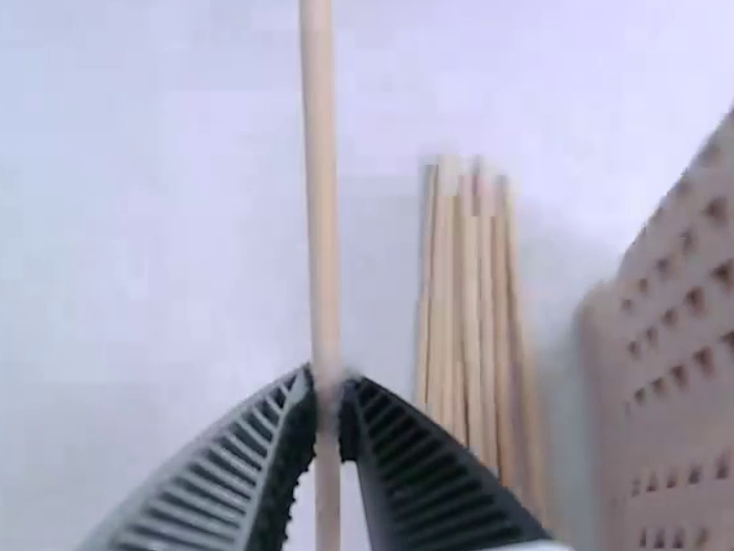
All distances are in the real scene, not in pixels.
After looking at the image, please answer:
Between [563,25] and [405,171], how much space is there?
0.343ft

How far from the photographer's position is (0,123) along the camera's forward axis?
300mm

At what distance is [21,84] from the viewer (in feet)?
1.00

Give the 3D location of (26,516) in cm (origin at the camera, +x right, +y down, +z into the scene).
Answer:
(-13.8, 9.8, 23.5)

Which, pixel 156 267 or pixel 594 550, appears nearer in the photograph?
pixel 594 550

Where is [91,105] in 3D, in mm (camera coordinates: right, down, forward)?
(-140, -86, 297)

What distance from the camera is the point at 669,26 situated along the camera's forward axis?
276mm

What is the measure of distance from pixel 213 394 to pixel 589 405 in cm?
15.2

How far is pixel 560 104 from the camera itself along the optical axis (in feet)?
0.89

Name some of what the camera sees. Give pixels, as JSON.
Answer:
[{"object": "single chopstick", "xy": [318, 162]}]

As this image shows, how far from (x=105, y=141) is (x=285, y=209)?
10.1cm

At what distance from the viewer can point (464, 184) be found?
0.26m

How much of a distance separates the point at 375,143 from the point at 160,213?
10.7cm

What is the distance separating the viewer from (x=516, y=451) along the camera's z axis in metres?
0.22

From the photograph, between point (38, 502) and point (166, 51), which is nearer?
point (38, 502)

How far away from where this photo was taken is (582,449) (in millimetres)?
223

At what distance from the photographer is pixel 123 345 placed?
0.840 feet
